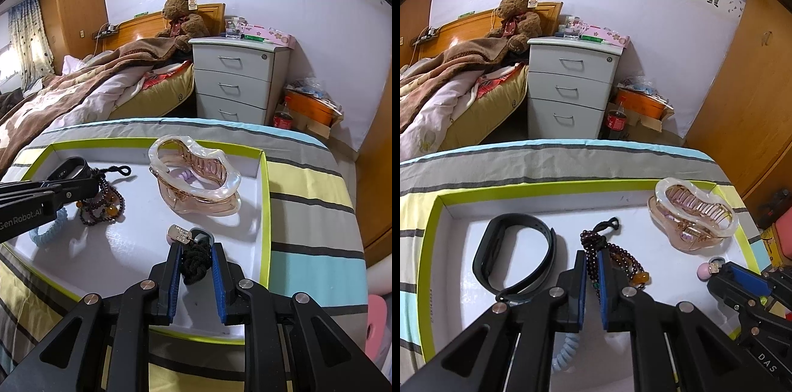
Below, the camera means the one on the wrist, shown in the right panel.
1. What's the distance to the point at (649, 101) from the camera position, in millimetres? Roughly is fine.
931 mm
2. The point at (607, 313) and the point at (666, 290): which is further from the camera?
the point at (666, 290)
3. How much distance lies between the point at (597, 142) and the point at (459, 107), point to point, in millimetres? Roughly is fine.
544 mm
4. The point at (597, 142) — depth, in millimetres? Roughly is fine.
230 mm
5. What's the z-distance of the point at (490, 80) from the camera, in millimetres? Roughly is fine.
563 mm
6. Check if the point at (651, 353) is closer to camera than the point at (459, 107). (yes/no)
yes
